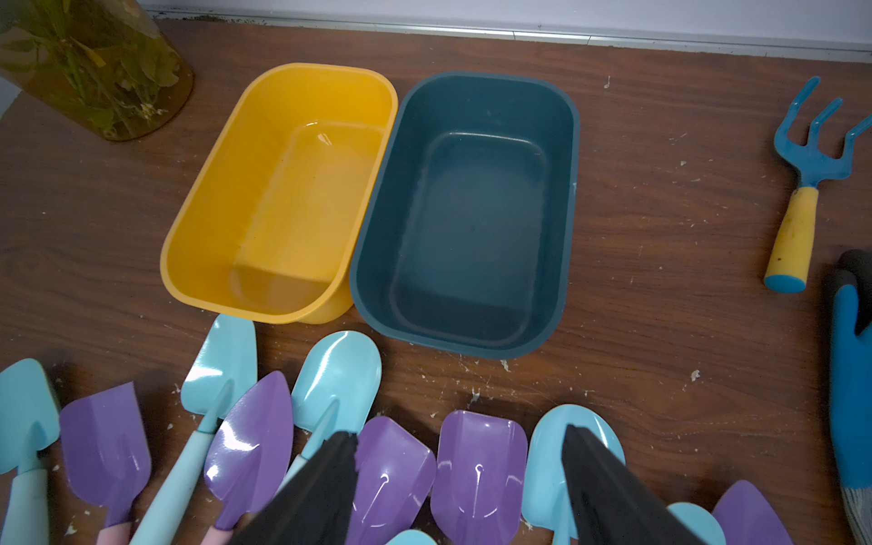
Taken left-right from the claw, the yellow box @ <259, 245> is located 0.213 m to the left.
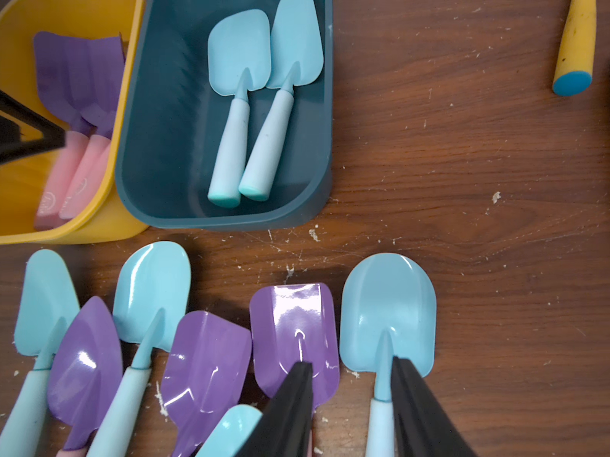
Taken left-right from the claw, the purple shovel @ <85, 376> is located 0.230 m to the left.
